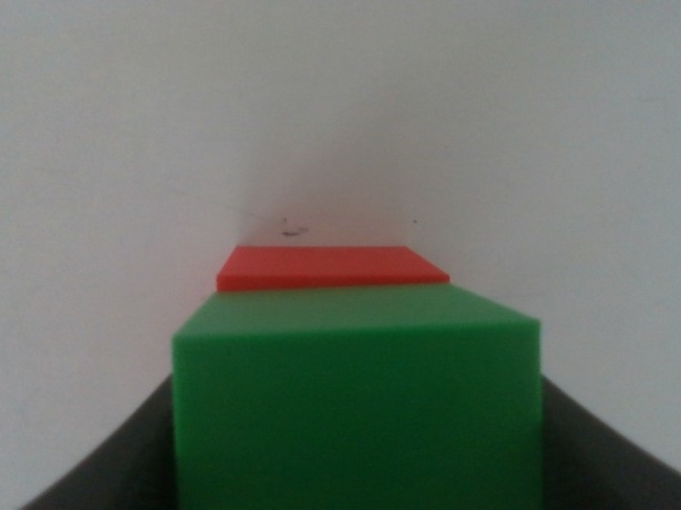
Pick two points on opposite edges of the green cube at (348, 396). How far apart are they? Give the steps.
Actual size ≈ 5.4 cm
Opposite edges: (173, 396), (539, 396)
Size in pixels = 539 − 173 = 366 px
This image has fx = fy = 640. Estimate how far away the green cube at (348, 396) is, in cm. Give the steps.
Distance = focal length × actual size / size in pixels = 640 × 5.4 / 366 = 9.4 cm
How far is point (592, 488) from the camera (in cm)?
7.7
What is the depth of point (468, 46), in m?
0.17
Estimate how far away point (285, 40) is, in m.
0.17
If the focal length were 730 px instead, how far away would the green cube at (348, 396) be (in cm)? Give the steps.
Distance = focal length × actual size / size in pixels = 730 × 5.4 / 366 = 10.8 cm
